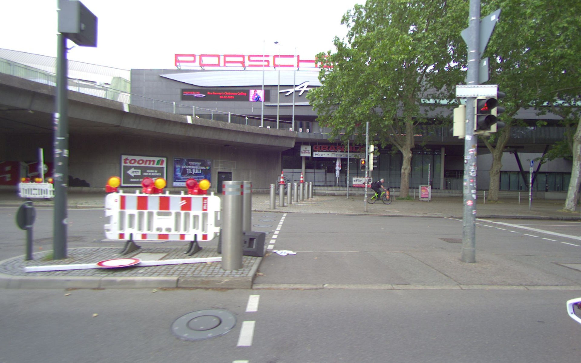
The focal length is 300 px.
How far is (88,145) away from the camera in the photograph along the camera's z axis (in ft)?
83.8

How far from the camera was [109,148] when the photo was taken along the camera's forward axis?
25.6 meters

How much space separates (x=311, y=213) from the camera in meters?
13.6

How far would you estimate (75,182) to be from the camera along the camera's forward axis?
2557cm

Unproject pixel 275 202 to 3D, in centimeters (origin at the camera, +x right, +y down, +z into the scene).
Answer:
(-103, 110, 1804)

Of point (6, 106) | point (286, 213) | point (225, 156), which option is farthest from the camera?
point (225, 156)

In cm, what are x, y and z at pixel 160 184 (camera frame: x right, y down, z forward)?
(-1229, 12, 2764)

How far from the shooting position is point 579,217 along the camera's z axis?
15.2 metres

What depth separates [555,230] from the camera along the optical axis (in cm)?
986

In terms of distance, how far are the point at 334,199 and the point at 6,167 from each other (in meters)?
28.2

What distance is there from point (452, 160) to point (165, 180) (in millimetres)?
37629

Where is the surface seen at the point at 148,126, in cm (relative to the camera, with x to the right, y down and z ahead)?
(-1119, -424, 2312)

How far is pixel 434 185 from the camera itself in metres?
30.3

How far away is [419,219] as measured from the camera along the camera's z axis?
12015 mm

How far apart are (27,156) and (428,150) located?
39716 mm

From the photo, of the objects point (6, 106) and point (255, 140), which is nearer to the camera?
point (6, 106)

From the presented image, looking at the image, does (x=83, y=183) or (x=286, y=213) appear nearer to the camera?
(x=286, y=213)

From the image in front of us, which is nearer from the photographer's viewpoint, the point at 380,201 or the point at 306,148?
the point at 380,201

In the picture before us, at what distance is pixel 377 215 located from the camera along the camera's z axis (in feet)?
44.0

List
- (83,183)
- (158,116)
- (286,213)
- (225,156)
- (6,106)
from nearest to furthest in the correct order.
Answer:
(286,213), (6,106), (158,116), (83,183), (225,156)

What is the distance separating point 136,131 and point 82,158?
5198mm

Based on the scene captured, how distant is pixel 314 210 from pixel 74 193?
1724cm

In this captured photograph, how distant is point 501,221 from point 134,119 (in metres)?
23.4
